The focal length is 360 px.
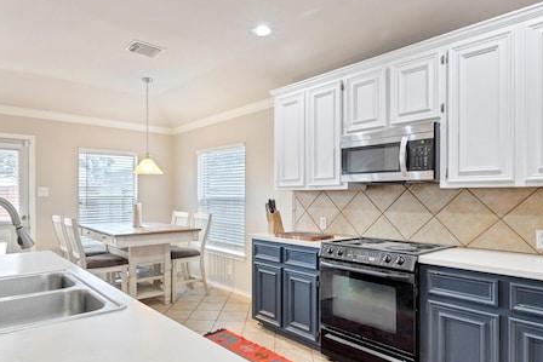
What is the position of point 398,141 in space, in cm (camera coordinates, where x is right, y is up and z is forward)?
(92, 29, 275)

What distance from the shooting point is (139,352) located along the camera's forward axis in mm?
883

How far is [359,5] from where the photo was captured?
107 inches

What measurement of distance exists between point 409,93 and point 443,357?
176cm

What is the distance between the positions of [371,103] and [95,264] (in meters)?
3.16

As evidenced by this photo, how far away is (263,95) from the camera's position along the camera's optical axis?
422cm

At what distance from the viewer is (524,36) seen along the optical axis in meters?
2.24

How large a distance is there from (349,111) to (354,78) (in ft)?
0.89

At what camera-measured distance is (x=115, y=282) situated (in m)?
4.47

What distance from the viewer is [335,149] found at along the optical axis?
3.18 metres

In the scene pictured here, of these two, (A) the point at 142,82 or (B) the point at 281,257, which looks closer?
(B) the point at 281,257

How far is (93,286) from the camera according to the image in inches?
57.5

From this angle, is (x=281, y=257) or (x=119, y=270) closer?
(x=281, y=257)

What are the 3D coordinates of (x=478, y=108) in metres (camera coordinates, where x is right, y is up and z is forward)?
(1.29, 0.45, 2.40)

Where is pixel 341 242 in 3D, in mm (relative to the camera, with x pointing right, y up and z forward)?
(533, -484, 2861)

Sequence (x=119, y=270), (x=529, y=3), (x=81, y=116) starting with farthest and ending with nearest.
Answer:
(x=81, y=116)
(x=119, y=270)
(x=529, y=3)

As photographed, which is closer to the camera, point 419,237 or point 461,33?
point 461,33

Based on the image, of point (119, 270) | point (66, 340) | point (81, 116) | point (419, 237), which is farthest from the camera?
point (81, 116)

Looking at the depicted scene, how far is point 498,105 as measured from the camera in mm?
2322

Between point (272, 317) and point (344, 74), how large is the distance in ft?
7.35

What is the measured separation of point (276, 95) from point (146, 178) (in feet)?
9.89

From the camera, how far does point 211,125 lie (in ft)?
16.9

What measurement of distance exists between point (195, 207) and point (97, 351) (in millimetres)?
4666
